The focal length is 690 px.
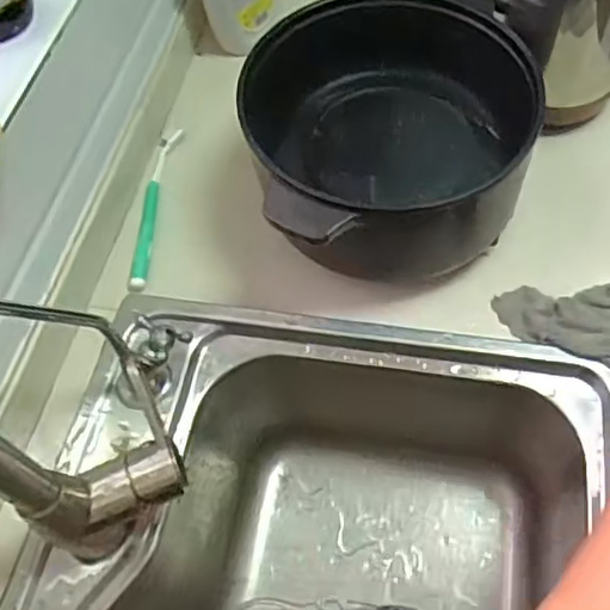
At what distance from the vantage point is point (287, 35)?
61.7 cm

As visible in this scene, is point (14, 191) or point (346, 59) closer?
point (346, 59)

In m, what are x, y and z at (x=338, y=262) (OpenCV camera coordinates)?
(0.029, -0.037, 0.579)

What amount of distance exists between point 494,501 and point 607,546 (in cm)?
38.9

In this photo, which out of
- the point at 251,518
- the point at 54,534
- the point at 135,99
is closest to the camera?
the point at 54,534

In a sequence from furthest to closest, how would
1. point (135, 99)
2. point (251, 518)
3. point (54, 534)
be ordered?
point (135, 99) → point (251, 518) → point (54, 534)

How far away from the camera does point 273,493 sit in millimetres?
734

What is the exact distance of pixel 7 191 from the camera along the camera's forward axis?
2.582ft

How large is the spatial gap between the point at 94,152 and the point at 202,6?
0.210 meters

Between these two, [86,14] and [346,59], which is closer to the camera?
[346,59]

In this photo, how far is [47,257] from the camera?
32.64 inches

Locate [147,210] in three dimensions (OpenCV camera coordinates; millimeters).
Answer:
(-146, -91, 671)

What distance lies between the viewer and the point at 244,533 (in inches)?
28.46

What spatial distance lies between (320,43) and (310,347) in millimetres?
277

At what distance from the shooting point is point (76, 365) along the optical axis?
594mm

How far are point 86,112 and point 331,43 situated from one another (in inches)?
13.02

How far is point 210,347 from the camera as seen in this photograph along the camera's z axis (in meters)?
0.603

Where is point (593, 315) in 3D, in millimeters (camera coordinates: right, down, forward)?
(243, 9, 556)

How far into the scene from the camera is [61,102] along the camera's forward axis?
791 millimetres

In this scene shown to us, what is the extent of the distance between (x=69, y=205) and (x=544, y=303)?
1.812 ft

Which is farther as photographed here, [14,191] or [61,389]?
[14,191]

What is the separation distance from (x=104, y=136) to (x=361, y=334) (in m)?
0.433

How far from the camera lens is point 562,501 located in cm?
57.0
